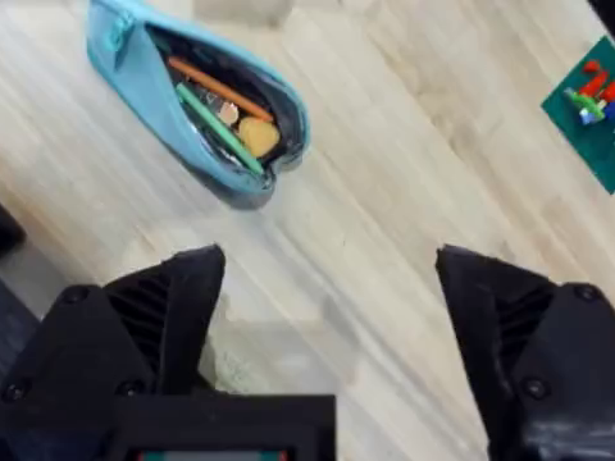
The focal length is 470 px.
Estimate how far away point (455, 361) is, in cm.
54.8
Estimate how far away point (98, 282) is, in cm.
44.6
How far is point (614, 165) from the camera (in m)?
0.64
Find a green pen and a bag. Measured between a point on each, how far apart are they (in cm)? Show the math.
Green pen: pixel (250, 161), depth ≈ 45.4 cm
Bag: pixel (133, 36), depth ≈ 38.6 cm
Offset in the image plane ≈ 12.7 cm
Depth offset = 45.4 - 38.6 = 6.8 cm
Straight-line distance = sqrt(offset in the image plane^2 + depth offset^2) = sqrt(12.7^2 + 6.8^2) = 14.4 cm
